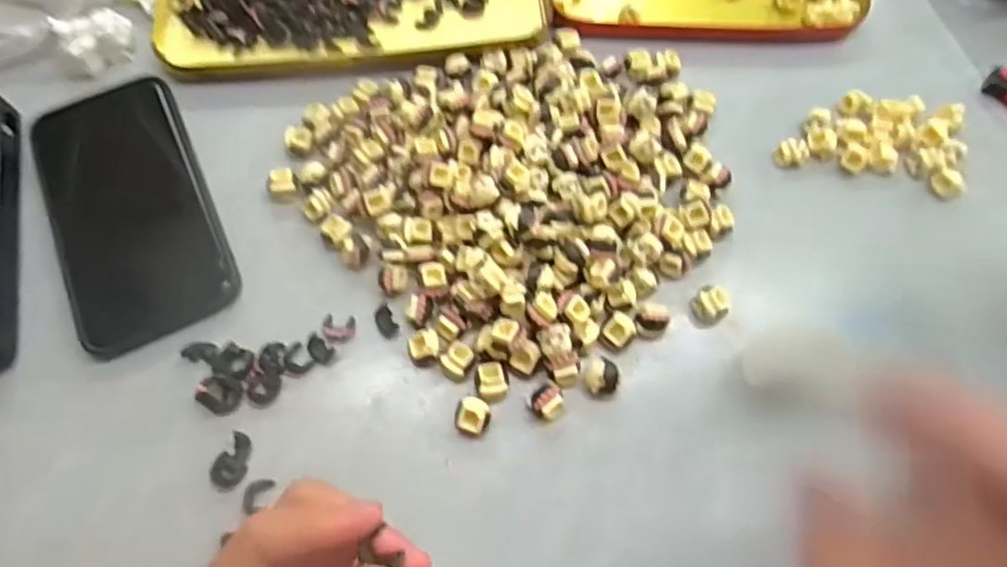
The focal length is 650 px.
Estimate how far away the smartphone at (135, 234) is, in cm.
34.5
